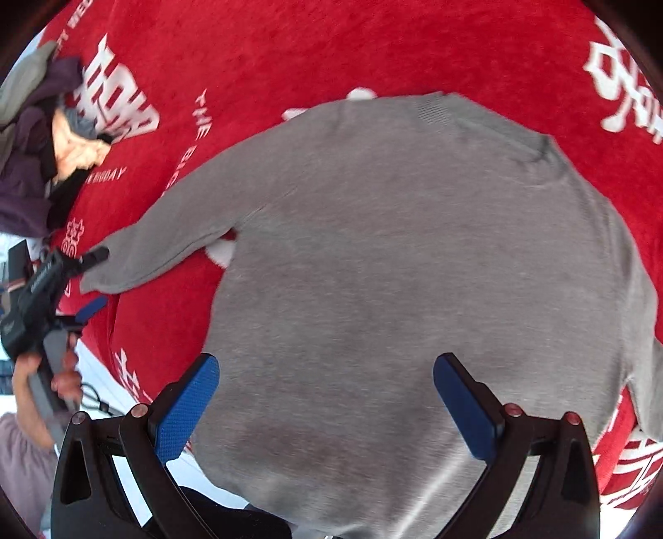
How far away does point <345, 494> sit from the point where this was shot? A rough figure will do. Around 14 centimetres
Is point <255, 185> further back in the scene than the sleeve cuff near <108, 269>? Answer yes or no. No
